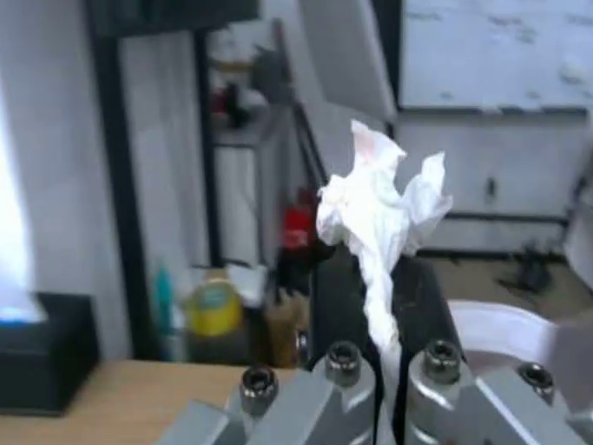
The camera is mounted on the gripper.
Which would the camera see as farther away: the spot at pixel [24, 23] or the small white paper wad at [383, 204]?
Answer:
spot at pixel [24, 23]
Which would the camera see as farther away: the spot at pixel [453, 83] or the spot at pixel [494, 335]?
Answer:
spot at pixel [453, 83]
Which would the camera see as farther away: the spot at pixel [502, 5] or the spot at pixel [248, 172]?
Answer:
spot at pixel [502, 5]
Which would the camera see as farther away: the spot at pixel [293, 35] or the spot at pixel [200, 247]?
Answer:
spot at pixel [293, 35]
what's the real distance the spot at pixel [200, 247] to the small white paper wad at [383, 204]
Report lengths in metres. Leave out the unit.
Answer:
1.32
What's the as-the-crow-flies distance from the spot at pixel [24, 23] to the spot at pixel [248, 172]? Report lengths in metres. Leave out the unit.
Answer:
1.11
